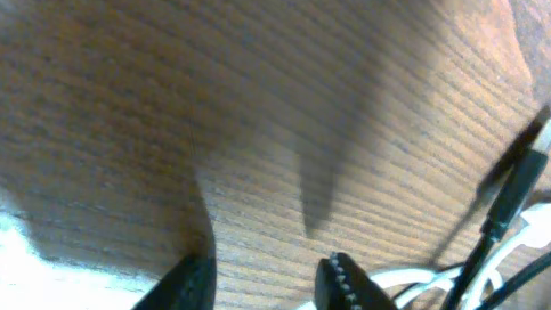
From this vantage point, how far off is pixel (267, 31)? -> approx. 7.6 cm
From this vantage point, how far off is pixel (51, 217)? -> approx. 7.5 cm
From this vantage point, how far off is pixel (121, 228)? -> approx. 8.3 cm
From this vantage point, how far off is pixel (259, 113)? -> approx. 8.4 cm
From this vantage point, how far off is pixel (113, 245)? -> approx. 8.4 cm
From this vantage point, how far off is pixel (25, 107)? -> approx. 6.4 cm
